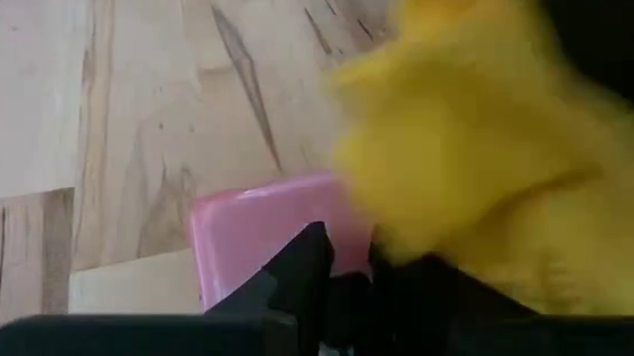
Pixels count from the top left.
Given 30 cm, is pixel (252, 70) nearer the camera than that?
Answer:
Yep.
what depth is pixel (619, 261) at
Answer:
7 cm.
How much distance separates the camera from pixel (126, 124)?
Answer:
13 cm.
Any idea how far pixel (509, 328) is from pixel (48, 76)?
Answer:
16 cm.
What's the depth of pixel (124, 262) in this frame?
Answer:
10 cm.
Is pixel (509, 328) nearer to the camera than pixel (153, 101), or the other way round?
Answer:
Pixel (509, 328).
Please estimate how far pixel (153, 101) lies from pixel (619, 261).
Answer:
14 cm.
